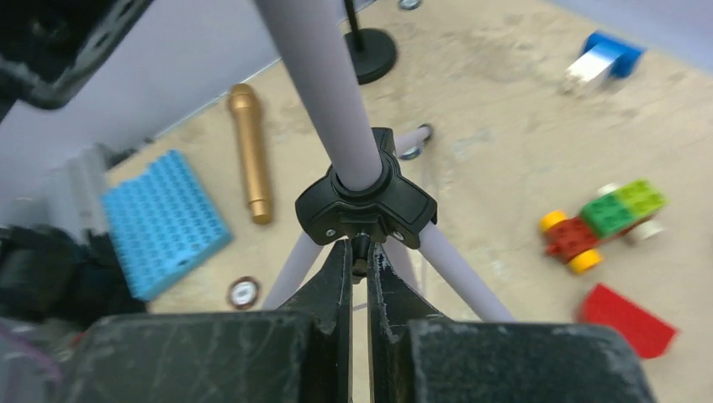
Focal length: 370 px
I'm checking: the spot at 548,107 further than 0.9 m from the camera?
no
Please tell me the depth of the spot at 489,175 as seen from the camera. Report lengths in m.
0.426 m
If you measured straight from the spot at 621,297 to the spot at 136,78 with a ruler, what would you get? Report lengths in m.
0.690 m
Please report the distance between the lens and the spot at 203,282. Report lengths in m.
0.440 m
